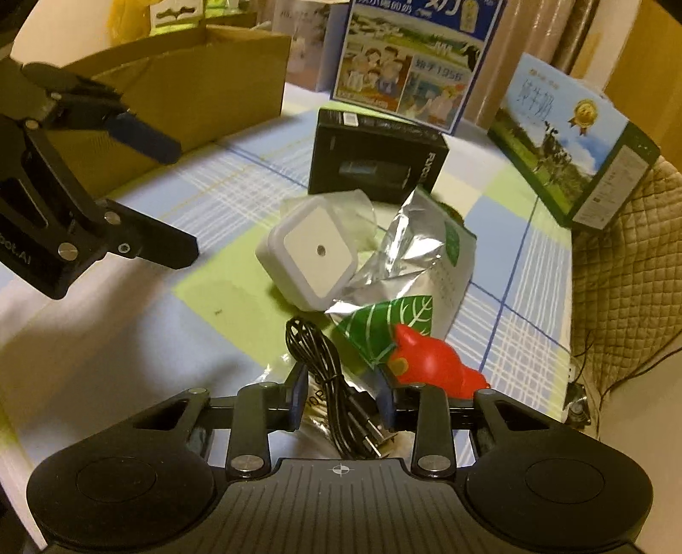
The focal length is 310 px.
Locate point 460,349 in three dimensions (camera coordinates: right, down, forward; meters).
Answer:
(0.091, 0.042, 0.229)

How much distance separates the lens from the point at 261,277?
0.235 metres

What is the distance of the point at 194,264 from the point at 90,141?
177mm

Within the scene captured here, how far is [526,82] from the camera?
397 mm

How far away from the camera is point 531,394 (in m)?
0.214

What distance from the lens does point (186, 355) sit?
0.186 meters

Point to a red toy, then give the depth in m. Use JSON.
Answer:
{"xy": [435, 367], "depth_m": 0.158}

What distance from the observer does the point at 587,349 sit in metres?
0.607

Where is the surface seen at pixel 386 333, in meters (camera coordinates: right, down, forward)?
(0.027, 0.024, 0.187)

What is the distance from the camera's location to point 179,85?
25.0 centimetres

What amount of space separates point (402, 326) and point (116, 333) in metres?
0.191

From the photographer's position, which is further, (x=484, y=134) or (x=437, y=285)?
(x=484, y=134)

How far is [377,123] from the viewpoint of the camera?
0.265 meters

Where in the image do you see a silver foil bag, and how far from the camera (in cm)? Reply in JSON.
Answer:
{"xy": [409, 260], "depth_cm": 22.3}

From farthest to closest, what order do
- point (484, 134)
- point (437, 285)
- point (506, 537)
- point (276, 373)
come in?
point (484, 134) > point (437, 285) > point (276, 373) > point (506, 537)

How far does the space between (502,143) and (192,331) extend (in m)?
0.588

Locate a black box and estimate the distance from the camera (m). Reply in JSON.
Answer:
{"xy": [375, 158], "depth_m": 0.278}

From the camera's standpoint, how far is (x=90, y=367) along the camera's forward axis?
16.1cm

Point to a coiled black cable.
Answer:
(333, 375)

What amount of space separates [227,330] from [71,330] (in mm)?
126

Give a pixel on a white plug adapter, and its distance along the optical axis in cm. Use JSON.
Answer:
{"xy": [311, 252], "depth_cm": 20.2}

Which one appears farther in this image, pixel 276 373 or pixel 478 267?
pixel 478 267
